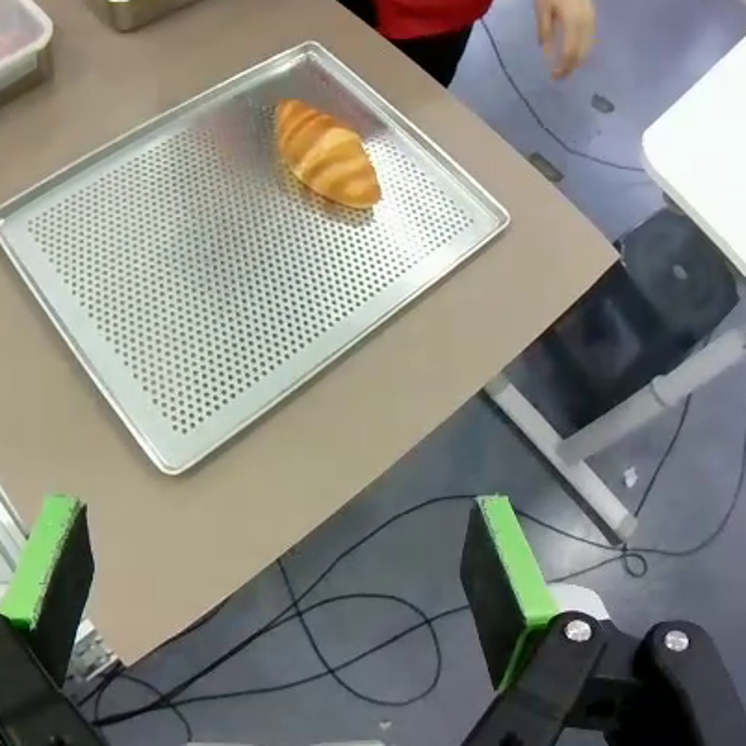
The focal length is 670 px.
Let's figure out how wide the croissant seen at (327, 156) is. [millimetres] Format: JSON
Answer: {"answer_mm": 72}
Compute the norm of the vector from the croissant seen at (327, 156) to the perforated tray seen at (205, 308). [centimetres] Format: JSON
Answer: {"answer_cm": 17.9}
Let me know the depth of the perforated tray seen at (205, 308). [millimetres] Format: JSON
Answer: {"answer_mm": 575}
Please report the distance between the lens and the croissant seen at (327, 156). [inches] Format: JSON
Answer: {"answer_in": 23.8}
